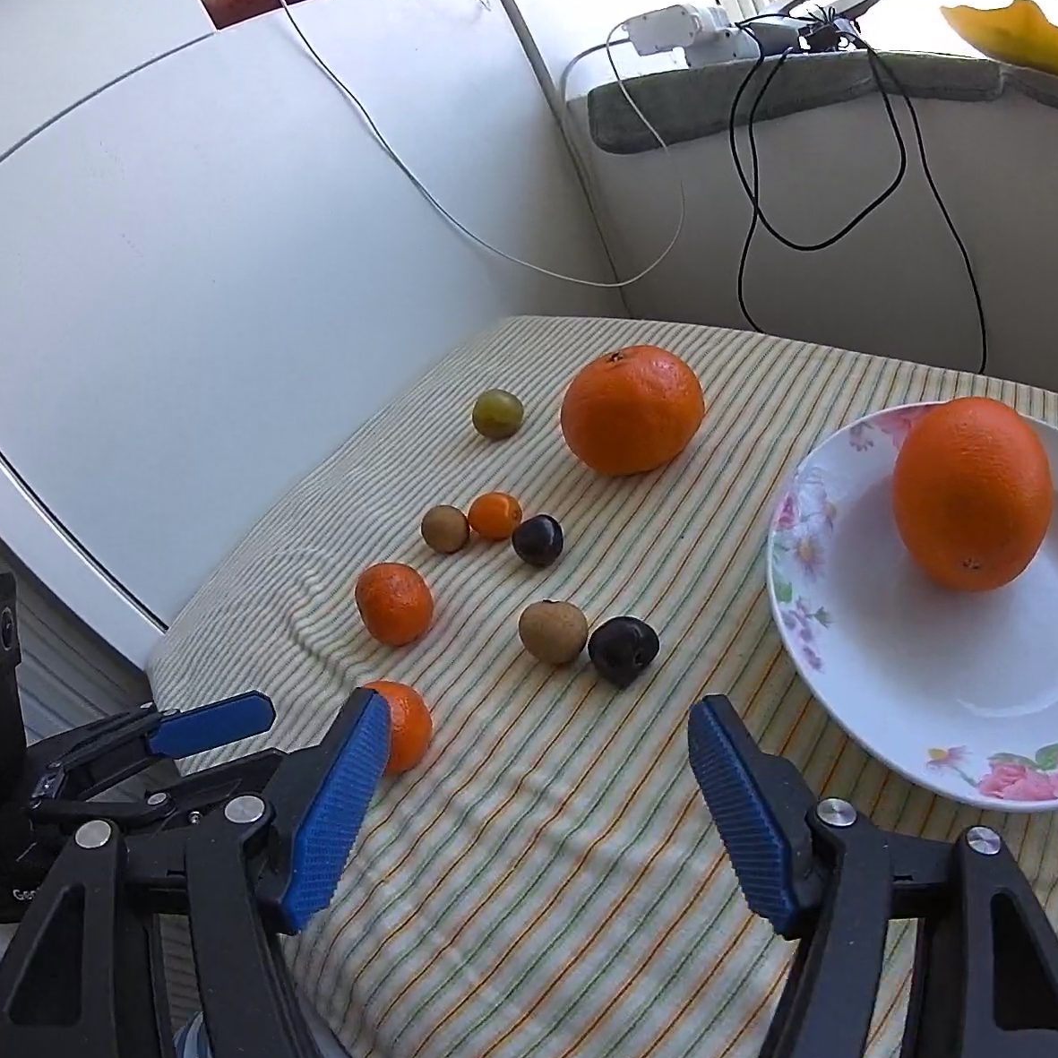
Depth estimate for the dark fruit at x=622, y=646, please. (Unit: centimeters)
19.2
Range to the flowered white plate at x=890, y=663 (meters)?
0.155
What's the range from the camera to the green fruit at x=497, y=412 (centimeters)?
34.0
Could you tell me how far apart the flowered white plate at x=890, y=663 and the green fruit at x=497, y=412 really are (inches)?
10.5
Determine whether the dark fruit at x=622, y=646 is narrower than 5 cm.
yes
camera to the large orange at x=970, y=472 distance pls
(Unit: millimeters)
131
